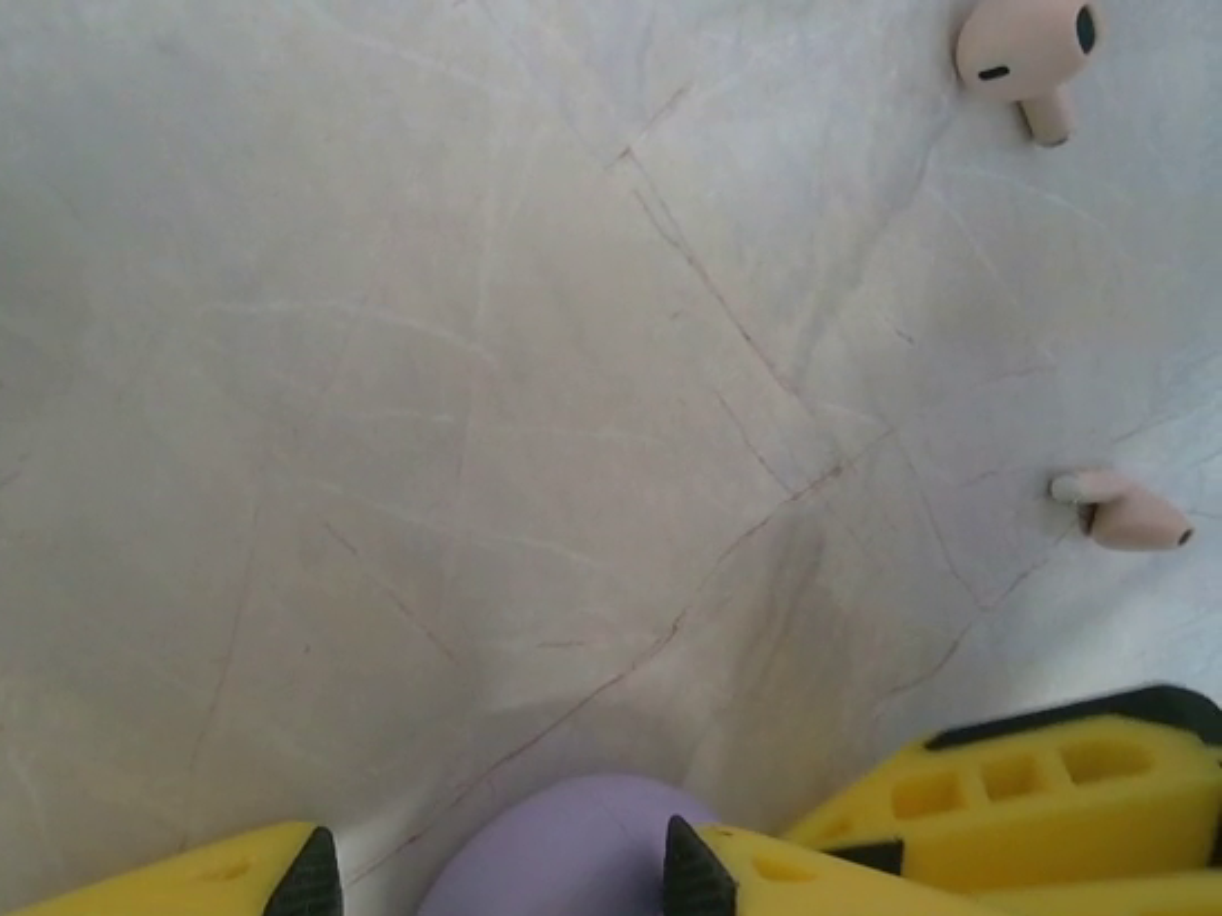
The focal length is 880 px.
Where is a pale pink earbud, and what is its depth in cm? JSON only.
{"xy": [1022, 45], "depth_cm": 11.5}
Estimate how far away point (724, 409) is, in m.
0.11
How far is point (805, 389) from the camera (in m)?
0.12
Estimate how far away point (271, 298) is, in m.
0.08
